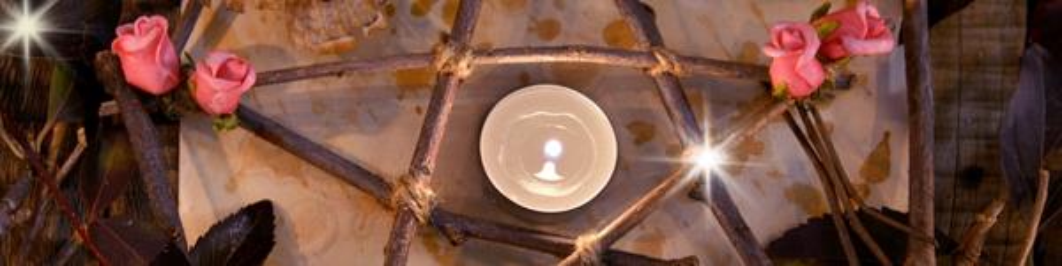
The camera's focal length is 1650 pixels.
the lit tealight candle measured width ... 4.0 centimetres
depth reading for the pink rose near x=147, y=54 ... 44.3 centimetres
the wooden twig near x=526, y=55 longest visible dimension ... 16.7 centimetres
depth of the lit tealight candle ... 48.0 centimetres
